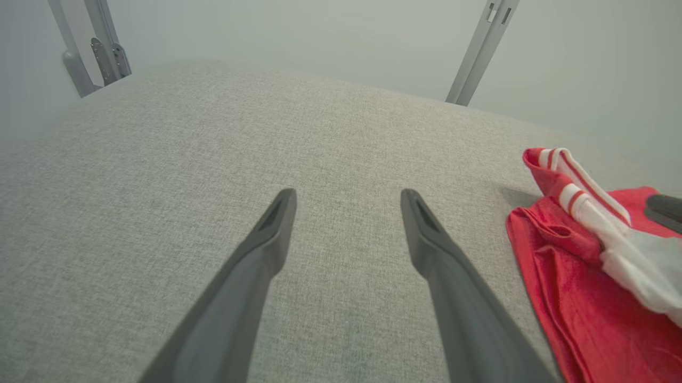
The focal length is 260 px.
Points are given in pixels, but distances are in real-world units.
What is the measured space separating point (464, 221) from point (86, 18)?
0.974m

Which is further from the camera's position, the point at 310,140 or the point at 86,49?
the point at 86,49

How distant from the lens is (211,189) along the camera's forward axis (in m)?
0.198

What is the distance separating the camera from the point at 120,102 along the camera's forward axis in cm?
27.1

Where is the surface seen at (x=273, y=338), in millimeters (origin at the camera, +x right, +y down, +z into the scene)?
(-36, 83, 139)

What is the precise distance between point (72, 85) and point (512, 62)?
1.122 meters

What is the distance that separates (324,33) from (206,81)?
0.411 metres

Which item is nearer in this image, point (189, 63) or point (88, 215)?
point (88, 215)

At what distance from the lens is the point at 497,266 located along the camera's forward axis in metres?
0.187

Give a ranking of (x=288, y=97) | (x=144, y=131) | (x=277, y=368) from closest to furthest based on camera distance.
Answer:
(x=277, y=368) → (x=144, y=131) → (x=288, y=97)

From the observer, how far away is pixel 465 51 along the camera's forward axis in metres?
0.639

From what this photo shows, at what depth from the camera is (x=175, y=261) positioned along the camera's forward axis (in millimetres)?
157

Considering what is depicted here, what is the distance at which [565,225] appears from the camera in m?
0.189

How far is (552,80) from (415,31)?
38.7cm

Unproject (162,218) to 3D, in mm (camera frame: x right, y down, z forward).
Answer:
(-122, 23, 175)

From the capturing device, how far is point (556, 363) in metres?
0.146

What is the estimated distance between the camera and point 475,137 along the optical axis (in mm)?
314

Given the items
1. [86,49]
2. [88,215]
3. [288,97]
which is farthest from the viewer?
[86,49]

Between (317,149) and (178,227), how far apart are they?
131 millimetres

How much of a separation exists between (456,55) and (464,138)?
1.496ft

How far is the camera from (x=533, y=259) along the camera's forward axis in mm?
186

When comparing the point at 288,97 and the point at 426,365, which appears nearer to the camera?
the point at 426,365

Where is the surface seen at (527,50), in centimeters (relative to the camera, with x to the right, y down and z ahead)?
(45.0, -32.7, 61.8)
